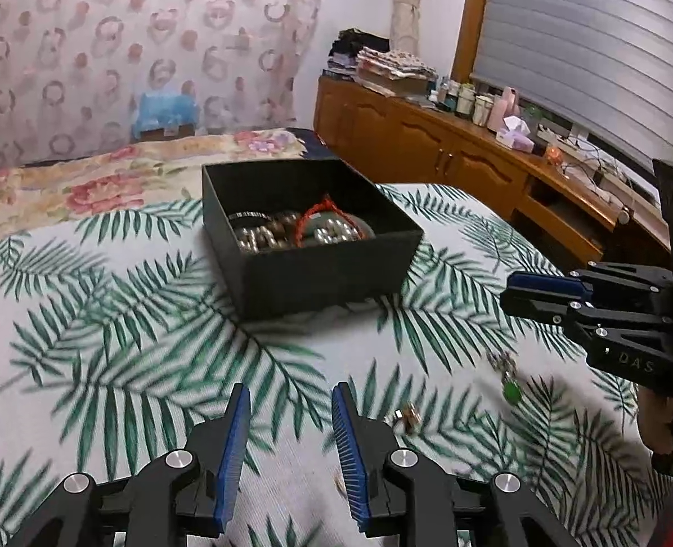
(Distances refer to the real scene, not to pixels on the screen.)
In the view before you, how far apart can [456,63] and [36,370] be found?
7.013 ft

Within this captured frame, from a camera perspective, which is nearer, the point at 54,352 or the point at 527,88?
the point at 54,352

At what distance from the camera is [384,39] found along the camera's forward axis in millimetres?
1798

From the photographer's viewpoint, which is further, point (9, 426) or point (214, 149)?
point (214, 149)

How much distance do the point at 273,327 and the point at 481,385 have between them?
0.480ft

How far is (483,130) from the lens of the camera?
140.2 cm

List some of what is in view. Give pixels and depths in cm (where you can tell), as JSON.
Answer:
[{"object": "floral bedcover", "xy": [113, 178], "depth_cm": 94.2}, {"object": "wooden cabinet", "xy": [434, 144], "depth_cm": 145.3}, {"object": "small ring", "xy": [408, 417]}, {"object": "green pendant", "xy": [511, 391], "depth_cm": 20.8}, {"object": "black open box", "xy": [310, 273], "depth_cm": 20.7}]

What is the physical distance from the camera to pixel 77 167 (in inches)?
38.03

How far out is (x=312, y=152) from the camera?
133.5 cm

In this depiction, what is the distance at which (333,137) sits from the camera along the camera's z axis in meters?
2.096

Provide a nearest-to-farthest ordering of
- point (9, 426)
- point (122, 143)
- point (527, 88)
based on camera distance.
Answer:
point (9, 426)
point (527, 88)
point (122, 143)

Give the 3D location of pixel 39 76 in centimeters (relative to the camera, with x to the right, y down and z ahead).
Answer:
(-148.1, -111.6, 108.3)

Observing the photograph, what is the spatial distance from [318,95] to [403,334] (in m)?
2.253

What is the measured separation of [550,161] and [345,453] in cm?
158.0

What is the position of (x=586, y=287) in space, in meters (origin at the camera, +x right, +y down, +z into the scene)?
(0.155, 0.004, 0.173)

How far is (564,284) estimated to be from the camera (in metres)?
0.172

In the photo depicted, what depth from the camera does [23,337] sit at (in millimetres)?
156

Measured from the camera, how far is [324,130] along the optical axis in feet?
7.125
